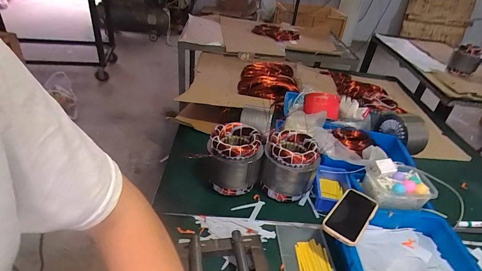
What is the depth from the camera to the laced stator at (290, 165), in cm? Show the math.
Edges: (290, 129), (290, 201)
Real size across the view ≈ 20.2 cm
Size in pixels = 201 - 129 = 72 px
Focal length ≈ 290 px
Depth = focal length × real size / size in pixels = 290 × 20.2 / 72 = 81.4 cm
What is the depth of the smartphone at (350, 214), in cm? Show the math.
Edges: (364, 193), (335, 239)
Real size across the view ≈ 12.7 cm
Size in pixels = √((364 - 335)² + (239 - 193)²) = 54 px
Depth = focal length × real size / size in pixels = 290 × 12.7 / 54 = 68.2 cm
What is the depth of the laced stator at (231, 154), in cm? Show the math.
Edges: (234, 122), (234, 196)
Real size across the view ≈ 20.8 cm
Size in pixels = 196 - 122 = 74 px
Depth = focal length × real size / size in pixels = 290 × 20.8 / 74 = 81.5 cm
